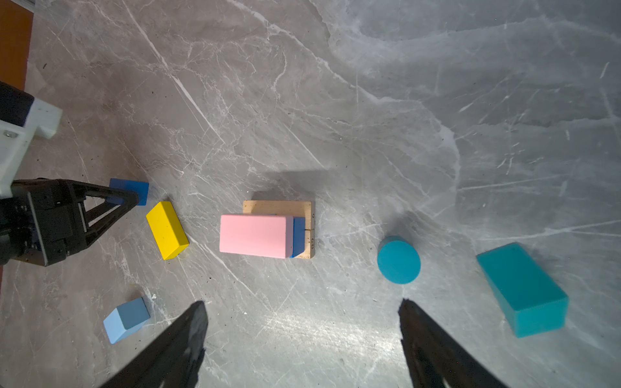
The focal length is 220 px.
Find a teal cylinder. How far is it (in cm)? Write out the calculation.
Pixel: (398, 259)
Opposite edges: (383, 275), (412, 246)
Span in the image = √((412 - 383)² + (275 - 246)²) = 41 px
True span ≈ 2.9 cm
Distance = focal length · true span / span in the image = 220 · 2.9 / 41 = 15.6 cm
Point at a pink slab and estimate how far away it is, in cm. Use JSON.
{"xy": [255, 235], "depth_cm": 17.0}
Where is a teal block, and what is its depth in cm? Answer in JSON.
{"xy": [522, 289], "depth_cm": 14.4}
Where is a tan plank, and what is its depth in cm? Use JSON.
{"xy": [278, 207], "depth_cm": 21.5}
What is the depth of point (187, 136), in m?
0.281
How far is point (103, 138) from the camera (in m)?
0.339
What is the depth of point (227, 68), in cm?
26.9
